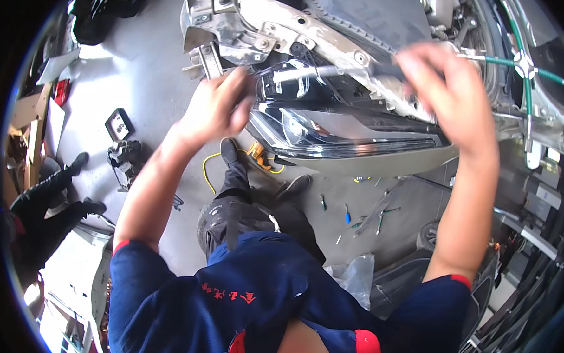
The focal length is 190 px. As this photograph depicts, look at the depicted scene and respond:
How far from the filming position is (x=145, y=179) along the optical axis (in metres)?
0.245

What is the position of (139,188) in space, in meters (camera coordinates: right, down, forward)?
(-0.223, 0.014, 0.241)

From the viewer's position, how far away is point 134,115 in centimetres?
103.4

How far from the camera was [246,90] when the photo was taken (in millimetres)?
237

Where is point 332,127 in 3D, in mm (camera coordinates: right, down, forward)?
(134, -135, 506)

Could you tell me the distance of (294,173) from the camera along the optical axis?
1.405 metres

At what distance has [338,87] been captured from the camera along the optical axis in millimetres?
361

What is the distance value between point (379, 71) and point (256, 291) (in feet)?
0.960

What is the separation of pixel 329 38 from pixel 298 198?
1154mm

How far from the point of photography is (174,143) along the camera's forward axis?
0.254m

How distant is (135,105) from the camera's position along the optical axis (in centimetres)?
102.1

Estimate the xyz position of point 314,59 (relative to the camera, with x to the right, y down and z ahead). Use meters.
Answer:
(0.061, -0.240, 0.343)

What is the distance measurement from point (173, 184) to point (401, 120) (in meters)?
0.464

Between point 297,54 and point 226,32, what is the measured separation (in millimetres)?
159

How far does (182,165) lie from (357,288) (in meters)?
1.684

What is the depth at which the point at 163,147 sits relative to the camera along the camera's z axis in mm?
257

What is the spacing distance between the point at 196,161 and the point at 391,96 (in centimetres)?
117.4

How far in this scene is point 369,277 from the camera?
151.5 centimetres
